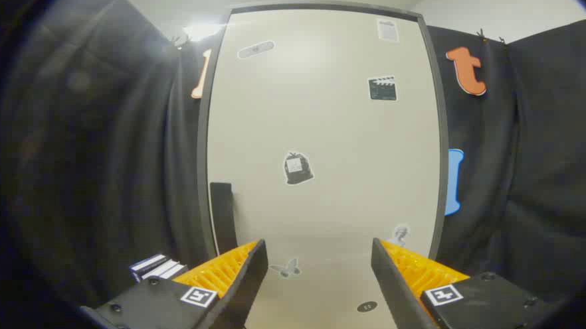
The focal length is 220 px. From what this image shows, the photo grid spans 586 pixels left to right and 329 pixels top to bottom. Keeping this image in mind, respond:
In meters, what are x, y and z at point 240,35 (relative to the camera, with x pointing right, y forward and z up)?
(-0.101, 0.304, 0.249)

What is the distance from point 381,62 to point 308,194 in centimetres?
25.6

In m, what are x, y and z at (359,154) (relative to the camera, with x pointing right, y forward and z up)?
(0.092, 0.292, 0.016)

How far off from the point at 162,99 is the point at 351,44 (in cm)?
96.5

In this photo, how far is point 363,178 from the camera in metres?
0.29

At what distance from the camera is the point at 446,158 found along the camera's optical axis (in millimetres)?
277

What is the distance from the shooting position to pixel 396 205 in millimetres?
288

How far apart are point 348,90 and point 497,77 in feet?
3.01

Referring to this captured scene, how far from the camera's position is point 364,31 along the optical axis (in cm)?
27.9

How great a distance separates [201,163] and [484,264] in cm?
127.6

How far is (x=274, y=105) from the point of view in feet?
0.99

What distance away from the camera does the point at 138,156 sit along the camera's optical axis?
769mm

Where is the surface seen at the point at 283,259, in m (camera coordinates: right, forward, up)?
(-0.020, 0.307, -0.168)

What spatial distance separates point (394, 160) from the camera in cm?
28.6

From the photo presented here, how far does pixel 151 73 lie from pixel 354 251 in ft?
3.68

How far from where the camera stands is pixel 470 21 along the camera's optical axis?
0.63 metres

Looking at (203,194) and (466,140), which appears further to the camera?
(466,140)

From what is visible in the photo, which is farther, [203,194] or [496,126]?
[496,126]

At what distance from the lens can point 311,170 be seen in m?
0.30

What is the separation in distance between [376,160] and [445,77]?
0.71 metres
